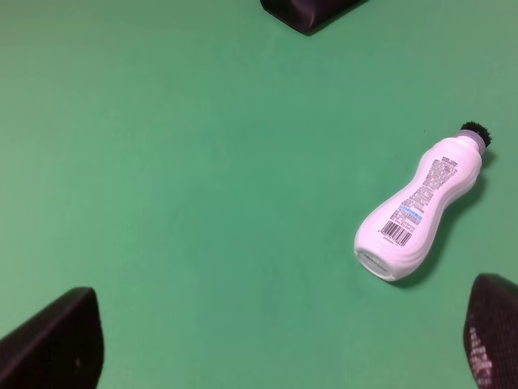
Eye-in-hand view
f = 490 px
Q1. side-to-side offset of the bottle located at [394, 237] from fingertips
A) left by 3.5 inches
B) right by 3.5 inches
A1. B) right by 3.5 inches

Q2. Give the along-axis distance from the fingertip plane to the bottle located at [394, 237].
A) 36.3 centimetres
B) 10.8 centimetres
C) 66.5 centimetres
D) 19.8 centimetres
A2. D) 19.8 centimetres

